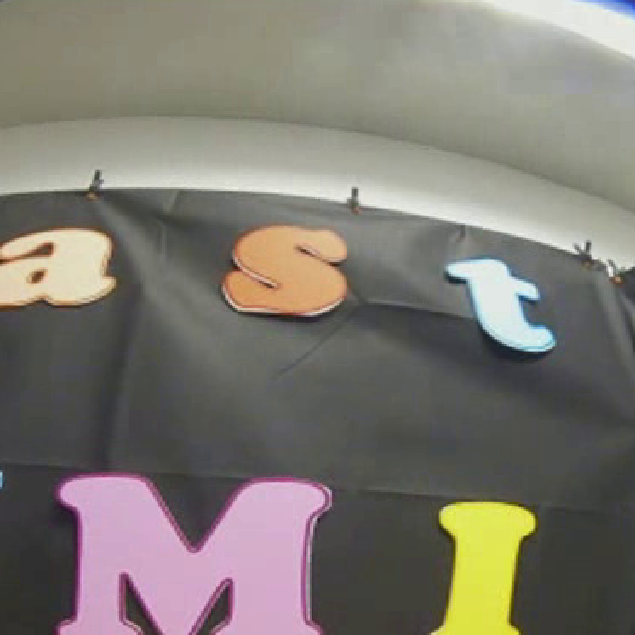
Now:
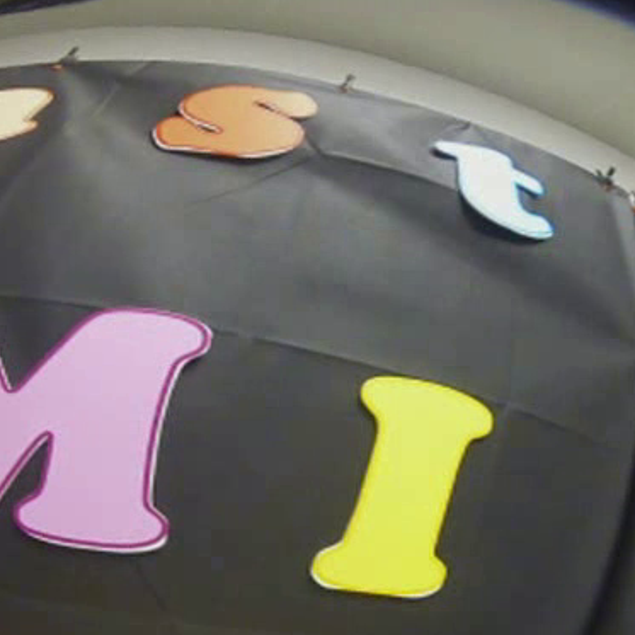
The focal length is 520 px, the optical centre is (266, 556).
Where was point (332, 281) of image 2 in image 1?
[408, 438]
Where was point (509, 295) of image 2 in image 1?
[533, 413]
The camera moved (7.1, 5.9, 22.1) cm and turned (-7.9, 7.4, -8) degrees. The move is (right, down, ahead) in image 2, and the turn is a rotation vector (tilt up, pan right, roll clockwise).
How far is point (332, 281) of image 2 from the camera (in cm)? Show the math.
In image 1: (408, 438)
Lens distortion: too large to triangulate
Estimated depth ~ 44.1 cm
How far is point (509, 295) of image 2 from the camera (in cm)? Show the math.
In image 1: (533, 413)
Lens distortion: too large to triangulate
Estimated depth ~ 47.8 cm
